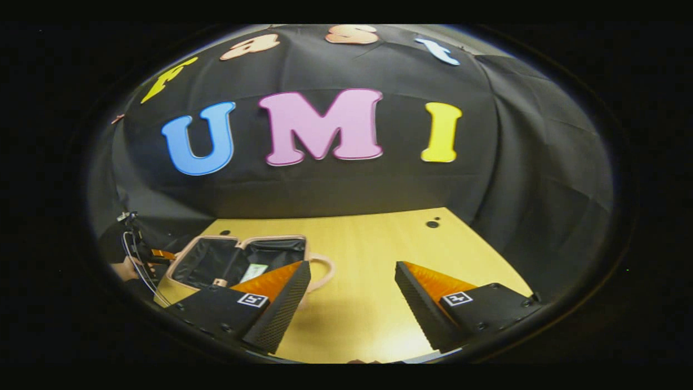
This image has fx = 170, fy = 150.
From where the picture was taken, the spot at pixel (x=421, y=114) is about 0.47 m away.
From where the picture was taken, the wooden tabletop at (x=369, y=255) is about 0.49 m away.
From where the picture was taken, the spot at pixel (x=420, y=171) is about 0.61 m away.
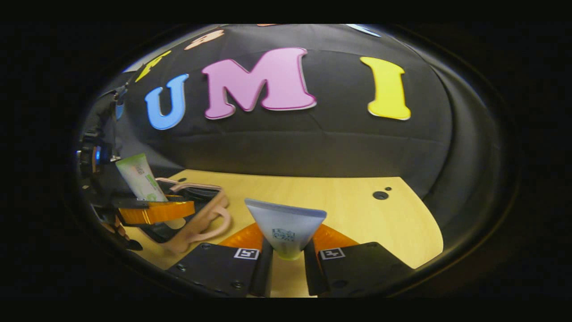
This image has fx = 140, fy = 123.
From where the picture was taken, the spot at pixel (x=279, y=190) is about 0.45 m away.
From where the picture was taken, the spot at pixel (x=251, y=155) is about 0.49 m away.
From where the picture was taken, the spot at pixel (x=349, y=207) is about 0.34 m away.
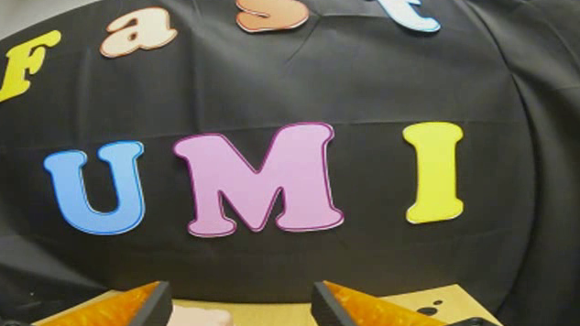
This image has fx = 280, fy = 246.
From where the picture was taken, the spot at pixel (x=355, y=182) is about 0.63 m away.
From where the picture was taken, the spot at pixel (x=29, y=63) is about 0.46 m away.
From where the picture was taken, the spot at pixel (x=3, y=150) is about 0.45 m away.
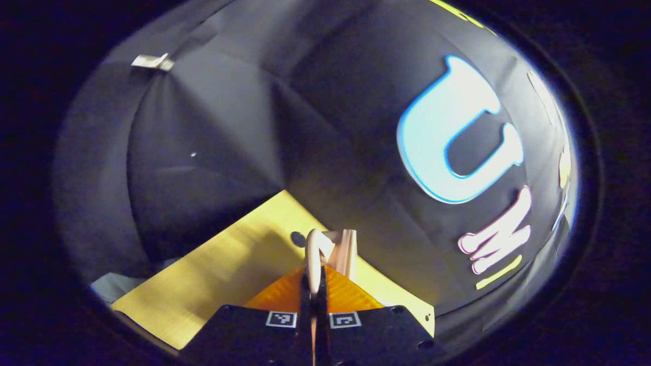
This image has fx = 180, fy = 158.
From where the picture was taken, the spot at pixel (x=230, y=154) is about 0.40 m away.
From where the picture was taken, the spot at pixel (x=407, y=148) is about 0.32 m away.
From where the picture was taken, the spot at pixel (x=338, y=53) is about 0.27 m away.
